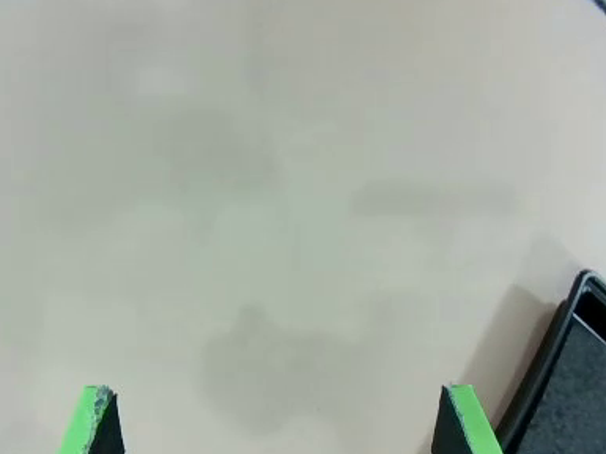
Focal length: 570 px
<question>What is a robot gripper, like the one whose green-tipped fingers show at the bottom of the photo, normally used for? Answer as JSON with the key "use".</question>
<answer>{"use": "grasping and holding objects"}</answer>
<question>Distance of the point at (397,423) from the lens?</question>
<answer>approximately 26.9 centimetres</answer>
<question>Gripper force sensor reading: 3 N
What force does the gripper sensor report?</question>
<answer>The gripper force sensor reports 3 N.</answer>
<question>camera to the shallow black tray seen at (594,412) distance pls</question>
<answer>approximately 28.5 centimetres</answer>
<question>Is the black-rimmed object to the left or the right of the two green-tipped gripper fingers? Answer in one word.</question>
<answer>Right</answer>
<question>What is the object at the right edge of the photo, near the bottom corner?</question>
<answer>It is a dark object with a raised black rim and a speckled dark grey surface, like a shallow tray or box.</answer>
